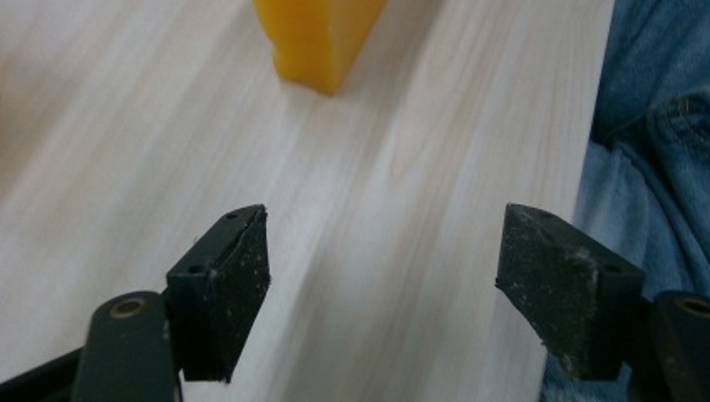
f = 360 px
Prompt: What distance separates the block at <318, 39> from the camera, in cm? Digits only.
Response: 13

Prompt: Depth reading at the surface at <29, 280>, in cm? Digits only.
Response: 13

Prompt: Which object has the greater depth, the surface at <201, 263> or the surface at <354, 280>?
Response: surface at <354, 280>

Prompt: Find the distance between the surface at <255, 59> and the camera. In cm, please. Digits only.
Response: 16

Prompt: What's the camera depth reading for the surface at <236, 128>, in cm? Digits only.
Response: 15

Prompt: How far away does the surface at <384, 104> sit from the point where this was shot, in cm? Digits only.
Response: 15

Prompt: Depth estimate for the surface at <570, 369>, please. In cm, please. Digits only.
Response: 7

